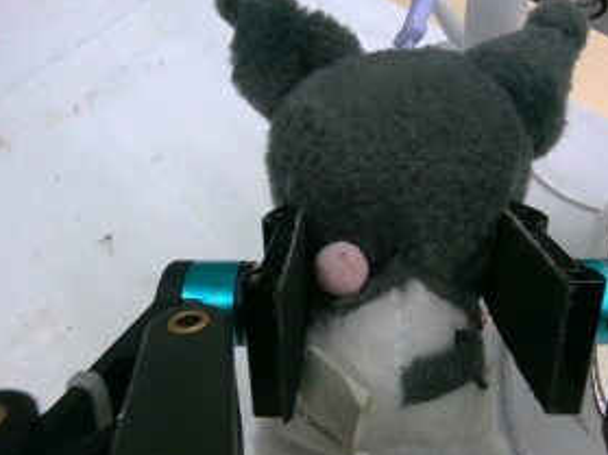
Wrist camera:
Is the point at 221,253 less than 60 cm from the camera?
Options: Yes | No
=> Yes
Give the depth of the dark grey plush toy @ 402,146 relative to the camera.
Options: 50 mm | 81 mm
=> 81 mm
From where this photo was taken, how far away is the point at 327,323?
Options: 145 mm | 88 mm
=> 88 mm
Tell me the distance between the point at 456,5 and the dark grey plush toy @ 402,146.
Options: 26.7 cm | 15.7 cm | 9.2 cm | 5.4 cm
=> 26.7 cm
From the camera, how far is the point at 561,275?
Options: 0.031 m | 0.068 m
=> 0.068 m
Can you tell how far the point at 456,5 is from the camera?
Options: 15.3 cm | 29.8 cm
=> 29.8 cm
